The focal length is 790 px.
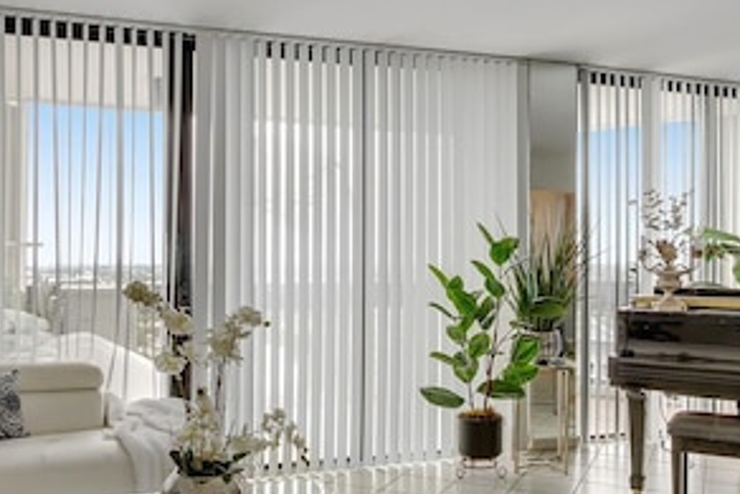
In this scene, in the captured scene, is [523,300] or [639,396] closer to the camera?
[639,396]

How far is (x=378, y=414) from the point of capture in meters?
4.81

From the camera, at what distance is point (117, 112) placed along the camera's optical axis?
433 cm

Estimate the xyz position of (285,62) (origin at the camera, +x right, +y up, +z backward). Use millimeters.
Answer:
(-499, 1082, -4664)

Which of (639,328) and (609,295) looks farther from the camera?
(609,295)

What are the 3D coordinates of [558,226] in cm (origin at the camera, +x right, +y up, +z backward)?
(120, 13, -505)

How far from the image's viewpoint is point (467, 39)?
4635 millimetres

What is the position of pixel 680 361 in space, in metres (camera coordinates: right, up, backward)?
(1.50, -0.55, -3.81)

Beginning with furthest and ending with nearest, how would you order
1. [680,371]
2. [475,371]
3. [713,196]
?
1. [713,196]
2. [475,371]
3. [680,371]

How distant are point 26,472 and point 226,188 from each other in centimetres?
195

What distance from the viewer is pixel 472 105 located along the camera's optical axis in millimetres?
5077

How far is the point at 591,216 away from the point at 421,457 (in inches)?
76.6

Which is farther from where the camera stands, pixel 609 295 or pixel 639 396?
pixel 609 295

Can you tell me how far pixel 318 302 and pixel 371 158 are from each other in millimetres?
937

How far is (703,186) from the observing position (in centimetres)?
563

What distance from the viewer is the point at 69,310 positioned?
417cm

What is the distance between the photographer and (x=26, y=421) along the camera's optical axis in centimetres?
356

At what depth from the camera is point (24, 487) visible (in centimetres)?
307

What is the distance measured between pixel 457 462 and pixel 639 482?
123cm

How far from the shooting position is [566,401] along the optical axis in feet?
15.7

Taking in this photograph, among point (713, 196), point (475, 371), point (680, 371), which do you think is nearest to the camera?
point (680, 371)

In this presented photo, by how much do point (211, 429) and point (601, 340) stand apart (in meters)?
3.70

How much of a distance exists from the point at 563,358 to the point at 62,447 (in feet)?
9.91
